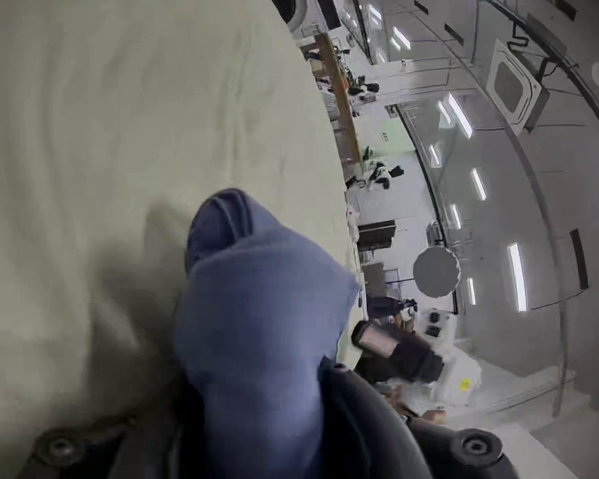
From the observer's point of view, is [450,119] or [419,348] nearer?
[419,348]

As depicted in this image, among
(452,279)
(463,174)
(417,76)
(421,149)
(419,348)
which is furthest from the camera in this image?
(421,149)

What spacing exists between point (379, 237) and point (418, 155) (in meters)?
5.019

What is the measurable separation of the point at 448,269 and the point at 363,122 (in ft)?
12.784

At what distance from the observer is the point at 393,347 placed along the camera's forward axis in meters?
0.236

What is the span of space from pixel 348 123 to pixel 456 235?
7.936 meters

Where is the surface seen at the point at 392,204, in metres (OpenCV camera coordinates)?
(2.022, -0.759, 5.015)

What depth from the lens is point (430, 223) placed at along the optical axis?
857.4 centimetres

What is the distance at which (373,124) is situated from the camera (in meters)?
5.261

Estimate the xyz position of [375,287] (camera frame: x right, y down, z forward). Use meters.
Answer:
(1.199, 0.737, 3.644)

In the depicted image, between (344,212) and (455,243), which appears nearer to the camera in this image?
(344,212)

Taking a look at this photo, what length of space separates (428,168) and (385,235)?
4572 mm

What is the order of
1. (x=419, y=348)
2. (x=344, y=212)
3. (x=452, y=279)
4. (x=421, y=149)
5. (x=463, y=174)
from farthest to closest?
(x=421, y=149)
(x=463, y=174)
(x=452, y=279)
(x=344, y=212)
(x=419, y=348)

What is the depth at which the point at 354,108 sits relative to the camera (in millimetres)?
4385

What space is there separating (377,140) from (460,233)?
5.096 meters

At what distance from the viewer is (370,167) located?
14.287 feet

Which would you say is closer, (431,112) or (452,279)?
(452,279)

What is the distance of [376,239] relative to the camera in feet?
22.562

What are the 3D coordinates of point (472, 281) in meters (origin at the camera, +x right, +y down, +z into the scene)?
(6.013, 1.334, 6.956)

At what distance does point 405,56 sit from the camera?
5.640m

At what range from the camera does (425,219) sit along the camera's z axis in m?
8.470

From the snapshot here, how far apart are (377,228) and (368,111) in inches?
139.94

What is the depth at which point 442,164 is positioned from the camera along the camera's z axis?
8087 mm
